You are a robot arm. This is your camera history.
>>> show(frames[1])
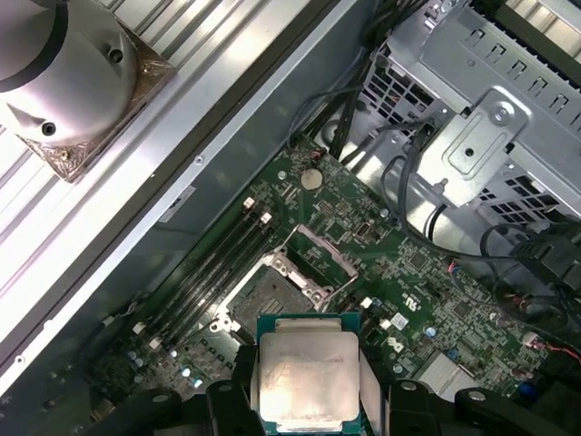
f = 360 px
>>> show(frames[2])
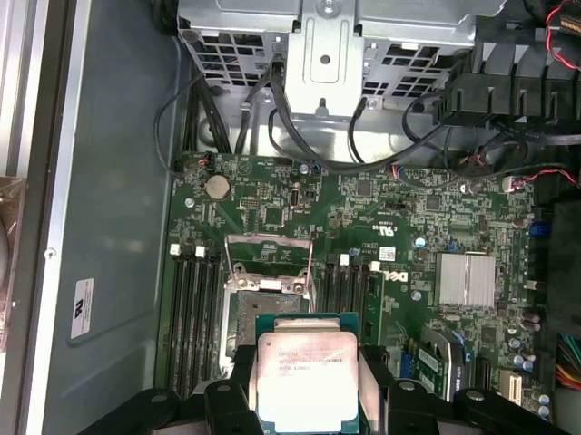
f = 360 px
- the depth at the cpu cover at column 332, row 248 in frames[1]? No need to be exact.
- approximately 33 centimetres
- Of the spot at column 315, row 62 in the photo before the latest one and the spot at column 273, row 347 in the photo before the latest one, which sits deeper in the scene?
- the spot at column 315, row 62 in the photo before the latest one
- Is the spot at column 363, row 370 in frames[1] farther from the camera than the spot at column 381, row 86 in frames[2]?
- no
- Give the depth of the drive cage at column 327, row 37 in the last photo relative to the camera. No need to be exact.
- approximately 23 centimetres
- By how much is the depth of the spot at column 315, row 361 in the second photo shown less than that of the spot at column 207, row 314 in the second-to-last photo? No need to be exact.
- 18 centimetres
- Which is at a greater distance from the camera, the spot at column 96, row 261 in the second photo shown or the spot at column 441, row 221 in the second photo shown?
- the spot at column 441, row 221 in the second photo shown
